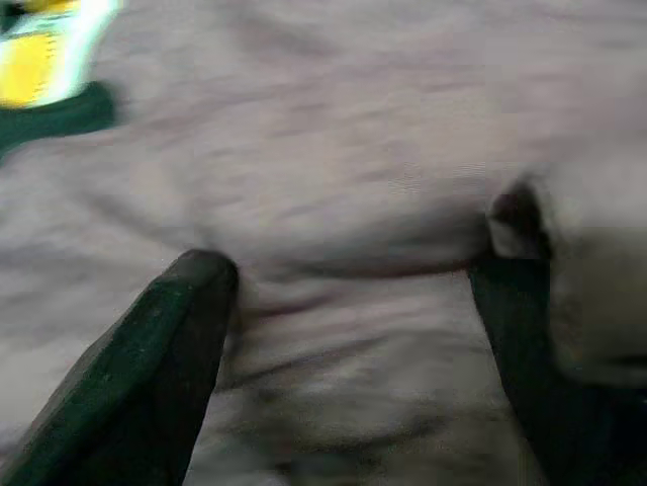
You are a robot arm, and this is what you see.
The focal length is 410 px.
Depth to pixel (358, 24), please. Give it in inches. Roughly is fine.
4 inches
Say the depth of pixel (245, 297). Give it in inches. Roughly is fine.
4 inches
Out of pixel (71, 117) and pixel (195, 252), which is closer in?
pixel (195, 252)
What depth would a depth sensor at the camera report for pixel (390, 259)? Give it in inches. Roughly is fine.
3 inches
Can you tell if pixel (439, 413) is more than 2 inches away from the camera? True or false?
true
What's the distance to pixel (318, 309) from the camera position? Give it in inches. Roughly is fine.
4 inches
